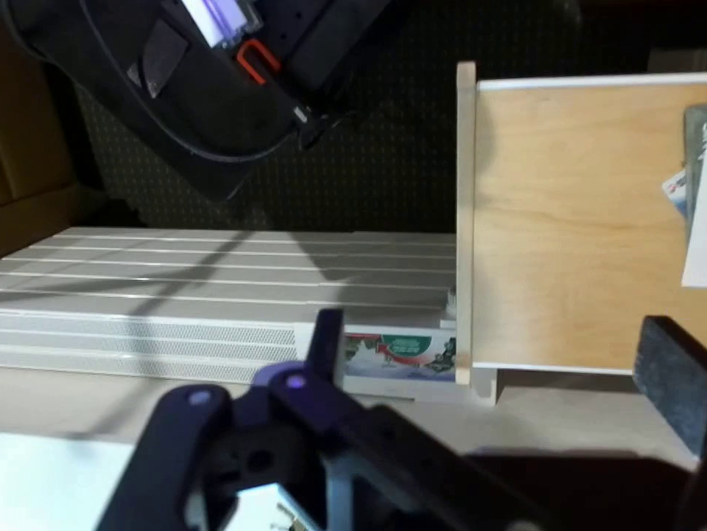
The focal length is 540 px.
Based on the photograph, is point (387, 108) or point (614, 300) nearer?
point (614, 300)

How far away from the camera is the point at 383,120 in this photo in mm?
1272

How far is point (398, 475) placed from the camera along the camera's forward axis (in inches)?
3.20

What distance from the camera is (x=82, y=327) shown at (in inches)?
37.20

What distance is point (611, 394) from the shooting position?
0.830 m

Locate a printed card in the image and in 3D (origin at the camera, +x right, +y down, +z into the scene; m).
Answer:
[400, 355], at (0.076, 0.143, 0.859)

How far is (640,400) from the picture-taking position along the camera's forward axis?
2.663 feet

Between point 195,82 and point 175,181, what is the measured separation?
90.1cm

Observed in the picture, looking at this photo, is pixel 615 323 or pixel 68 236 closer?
pixel 615 323

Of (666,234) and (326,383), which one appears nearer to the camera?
(326,383)

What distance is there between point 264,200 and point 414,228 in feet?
1.289

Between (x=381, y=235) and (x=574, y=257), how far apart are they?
0.634m

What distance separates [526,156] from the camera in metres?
0.585

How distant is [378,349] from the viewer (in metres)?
0.866

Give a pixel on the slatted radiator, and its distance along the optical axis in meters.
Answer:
(183, 273), 1.069 meters

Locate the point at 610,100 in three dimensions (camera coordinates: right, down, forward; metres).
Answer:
(0.267, -0.171, 0.540)

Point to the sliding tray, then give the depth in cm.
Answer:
(588, 221), 59.2 cm

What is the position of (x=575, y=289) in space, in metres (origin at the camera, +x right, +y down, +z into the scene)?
(0.265, 0.029, 0.626)

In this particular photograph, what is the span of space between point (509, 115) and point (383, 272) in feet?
1.651

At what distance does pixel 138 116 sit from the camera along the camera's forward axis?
2.025 ft
